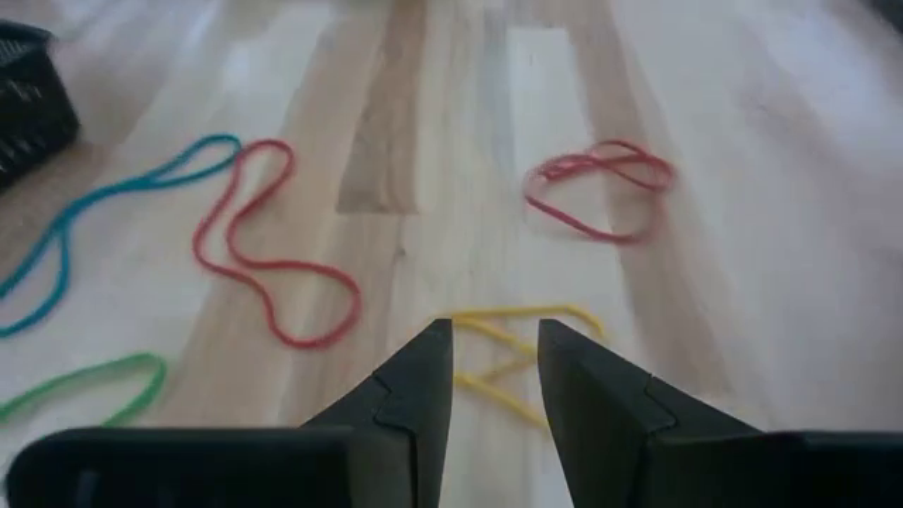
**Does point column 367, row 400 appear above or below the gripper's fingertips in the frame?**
below

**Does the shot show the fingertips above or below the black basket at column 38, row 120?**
below

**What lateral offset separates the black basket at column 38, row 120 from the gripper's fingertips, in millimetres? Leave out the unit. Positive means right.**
-215

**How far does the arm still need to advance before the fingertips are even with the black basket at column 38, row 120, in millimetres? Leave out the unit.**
136

